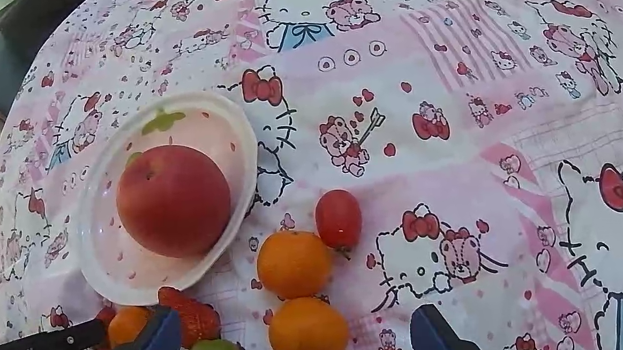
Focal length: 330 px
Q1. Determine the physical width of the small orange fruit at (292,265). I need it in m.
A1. 0.043 m.

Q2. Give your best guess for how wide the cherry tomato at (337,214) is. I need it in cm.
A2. 2.7 cm.

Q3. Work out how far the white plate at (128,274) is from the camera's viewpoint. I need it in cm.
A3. 25.4 cm.

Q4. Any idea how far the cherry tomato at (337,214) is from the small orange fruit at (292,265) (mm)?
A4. 40 mm.

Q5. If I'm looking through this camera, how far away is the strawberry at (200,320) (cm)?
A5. 19.7 cm.

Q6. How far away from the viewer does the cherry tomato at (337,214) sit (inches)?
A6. 7.6 in.

